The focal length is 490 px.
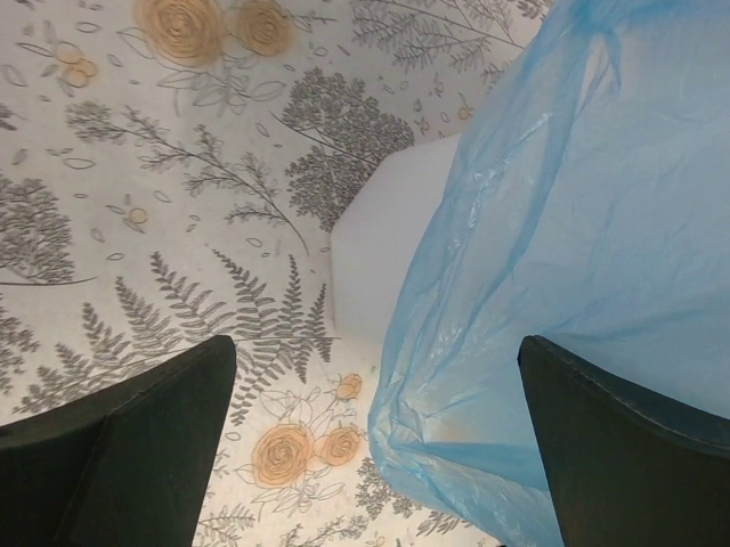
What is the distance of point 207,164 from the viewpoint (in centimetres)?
24.8

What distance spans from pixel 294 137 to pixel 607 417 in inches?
8.84

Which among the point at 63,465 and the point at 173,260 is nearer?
the point at 63,465

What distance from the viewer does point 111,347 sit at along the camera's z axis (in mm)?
235

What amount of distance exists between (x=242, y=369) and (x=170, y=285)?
6.1cm

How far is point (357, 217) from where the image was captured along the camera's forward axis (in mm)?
289

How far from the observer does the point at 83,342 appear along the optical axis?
228mm

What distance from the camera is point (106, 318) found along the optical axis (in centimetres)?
23.2

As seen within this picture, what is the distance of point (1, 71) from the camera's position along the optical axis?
20.0 centimetres

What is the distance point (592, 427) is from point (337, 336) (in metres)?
0.217

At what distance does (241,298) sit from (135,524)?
18.1cm

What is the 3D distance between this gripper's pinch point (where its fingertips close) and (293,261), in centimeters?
14.2

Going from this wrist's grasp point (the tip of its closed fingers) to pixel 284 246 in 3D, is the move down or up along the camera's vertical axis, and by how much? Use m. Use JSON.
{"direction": "up", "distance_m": 0.035}

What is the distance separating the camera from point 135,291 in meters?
0.237

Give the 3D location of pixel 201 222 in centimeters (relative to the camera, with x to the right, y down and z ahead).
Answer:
(-8.2, -2.5, 25.0)

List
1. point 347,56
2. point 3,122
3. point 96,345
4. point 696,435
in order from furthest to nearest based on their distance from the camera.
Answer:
point 347,56, point 96,345, point 3,122, point 696,435

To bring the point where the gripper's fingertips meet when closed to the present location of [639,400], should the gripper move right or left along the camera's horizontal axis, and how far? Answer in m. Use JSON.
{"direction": "right", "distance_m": 0.047}

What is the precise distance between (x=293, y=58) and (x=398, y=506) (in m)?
0.305

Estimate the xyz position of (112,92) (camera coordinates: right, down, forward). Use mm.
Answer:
(-112, -80, 221)

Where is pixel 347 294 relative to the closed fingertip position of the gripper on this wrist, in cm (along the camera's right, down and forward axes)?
(-1.5, -0.8, 14.8)

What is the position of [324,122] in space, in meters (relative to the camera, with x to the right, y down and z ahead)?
(-0.023, -0.086, 0.280)

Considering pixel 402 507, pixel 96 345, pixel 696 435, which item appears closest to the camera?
pixel 696 435

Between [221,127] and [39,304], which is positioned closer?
[39,304]

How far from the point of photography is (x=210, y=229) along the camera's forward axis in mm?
253

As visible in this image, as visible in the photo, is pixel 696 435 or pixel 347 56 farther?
pixel 347 56

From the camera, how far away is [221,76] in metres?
0.246

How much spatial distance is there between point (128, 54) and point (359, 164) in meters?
0.131
